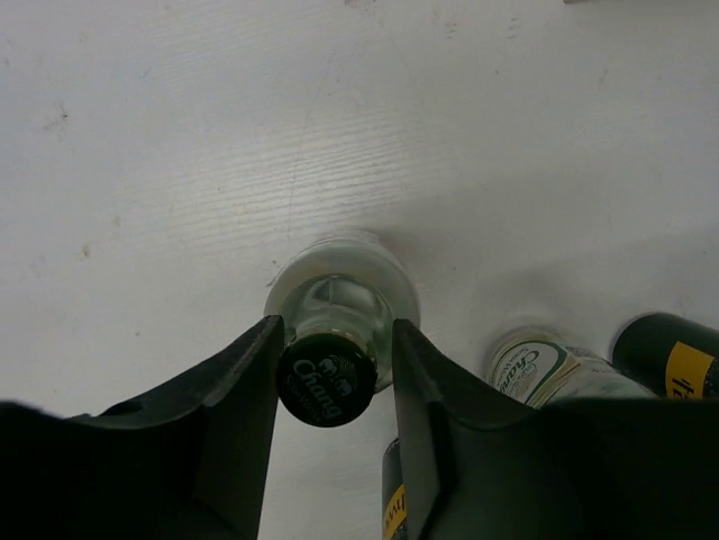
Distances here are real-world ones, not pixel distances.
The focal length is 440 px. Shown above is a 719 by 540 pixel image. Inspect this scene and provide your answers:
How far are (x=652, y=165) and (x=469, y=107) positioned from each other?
0.383ft

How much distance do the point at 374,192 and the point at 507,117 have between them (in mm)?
91

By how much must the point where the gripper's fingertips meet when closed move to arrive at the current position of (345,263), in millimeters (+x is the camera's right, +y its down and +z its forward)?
(2, -22, 16)

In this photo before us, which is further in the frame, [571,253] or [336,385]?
[571,253]

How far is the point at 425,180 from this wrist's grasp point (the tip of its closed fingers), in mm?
150

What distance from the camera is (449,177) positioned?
26.8 cm

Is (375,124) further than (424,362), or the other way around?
(375,124)

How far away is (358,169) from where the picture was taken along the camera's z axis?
0.269m

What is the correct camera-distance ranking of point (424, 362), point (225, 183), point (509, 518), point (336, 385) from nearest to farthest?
point (509, 518) → point (424, 362) → point (336, 385) → point (225, 183)

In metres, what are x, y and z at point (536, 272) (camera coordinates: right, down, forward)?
(0.114, -0.003, 0.275)

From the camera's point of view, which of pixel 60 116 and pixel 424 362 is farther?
pixel 60 116

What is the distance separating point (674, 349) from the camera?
234 mm

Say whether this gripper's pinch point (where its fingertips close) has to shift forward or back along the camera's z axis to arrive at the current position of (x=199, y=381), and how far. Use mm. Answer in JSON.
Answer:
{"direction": "back", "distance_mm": 60}

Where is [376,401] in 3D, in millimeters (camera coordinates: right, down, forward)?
(15, 82, 292)

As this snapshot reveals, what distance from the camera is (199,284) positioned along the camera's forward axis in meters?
0.284

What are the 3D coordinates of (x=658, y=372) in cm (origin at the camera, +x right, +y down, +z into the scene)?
(16.6, 5.2, 23.7)

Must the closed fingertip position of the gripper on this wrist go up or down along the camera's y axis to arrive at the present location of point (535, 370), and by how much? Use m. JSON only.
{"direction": "down", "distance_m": 0.031}

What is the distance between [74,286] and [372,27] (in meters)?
0.250

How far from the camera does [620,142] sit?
0.261m

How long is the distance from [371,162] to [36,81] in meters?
0.213

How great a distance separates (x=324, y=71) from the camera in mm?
261

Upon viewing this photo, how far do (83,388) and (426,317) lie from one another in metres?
0.238

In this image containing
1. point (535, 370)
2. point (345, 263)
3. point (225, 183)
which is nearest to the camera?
point (345, 263)

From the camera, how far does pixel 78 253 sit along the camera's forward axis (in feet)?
0.930

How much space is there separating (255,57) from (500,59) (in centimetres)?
14.6

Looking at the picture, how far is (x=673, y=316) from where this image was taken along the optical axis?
268mm

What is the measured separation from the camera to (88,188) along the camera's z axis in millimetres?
277
